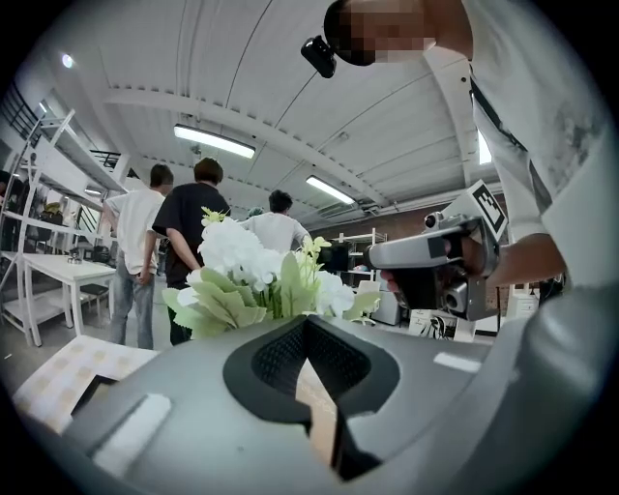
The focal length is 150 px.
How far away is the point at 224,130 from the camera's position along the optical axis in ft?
6.083

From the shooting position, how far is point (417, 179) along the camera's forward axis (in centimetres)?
233.3

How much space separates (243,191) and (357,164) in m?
3.262

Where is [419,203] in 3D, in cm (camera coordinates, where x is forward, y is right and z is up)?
(281.8, 256.9, 94.5)

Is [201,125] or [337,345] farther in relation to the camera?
[201,125]

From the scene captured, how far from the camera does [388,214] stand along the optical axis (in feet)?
11.627

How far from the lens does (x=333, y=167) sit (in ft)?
7.991

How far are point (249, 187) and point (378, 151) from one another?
3.275 meters

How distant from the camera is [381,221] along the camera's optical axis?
148.73 inches

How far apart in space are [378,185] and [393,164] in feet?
2.248

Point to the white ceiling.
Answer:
[289, 87]

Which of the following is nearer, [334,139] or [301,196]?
[334,139]

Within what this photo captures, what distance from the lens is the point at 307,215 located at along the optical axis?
482.9cm

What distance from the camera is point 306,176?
3031mm

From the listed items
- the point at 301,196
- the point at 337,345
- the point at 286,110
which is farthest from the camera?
the point at 301,196

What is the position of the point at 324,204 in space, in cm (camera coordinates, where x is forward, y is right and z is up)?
(422.8, 49.7, 119.0)

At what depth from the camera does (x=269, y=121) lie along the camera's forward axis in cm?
172.4

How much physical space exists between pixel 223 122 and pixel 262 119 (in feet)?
1.821
